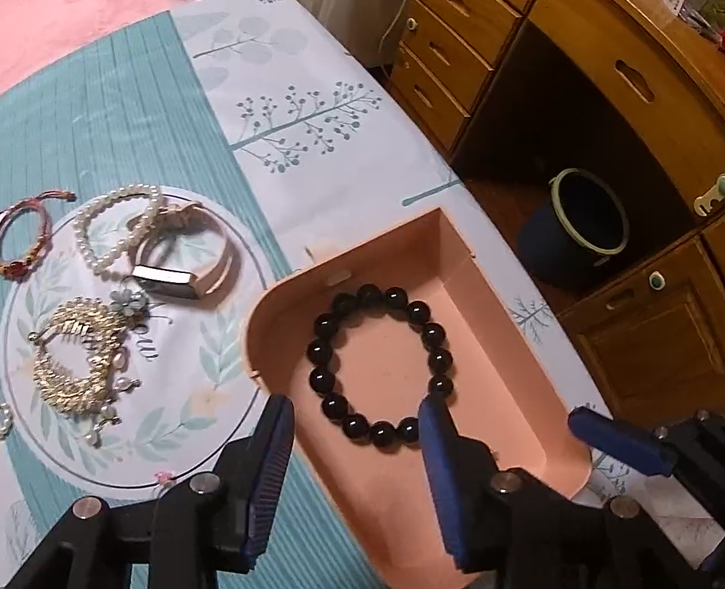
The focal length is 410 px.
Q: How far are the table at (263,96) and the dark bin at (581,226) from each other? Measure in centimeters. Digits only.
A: 88.6
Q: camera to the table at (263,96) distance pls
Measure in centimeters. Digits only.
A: 29.6
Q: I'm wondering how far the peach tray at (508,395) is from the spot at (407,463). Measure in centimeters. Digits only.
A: 7.7
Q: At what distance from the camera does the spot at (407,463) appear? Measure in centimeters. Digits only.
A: 21.7
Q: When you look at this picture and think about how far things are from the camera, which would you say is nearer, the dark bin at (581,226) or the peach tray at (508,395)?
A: peach tray
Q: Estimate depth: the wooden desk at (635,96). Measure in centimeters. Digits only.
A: 50.2
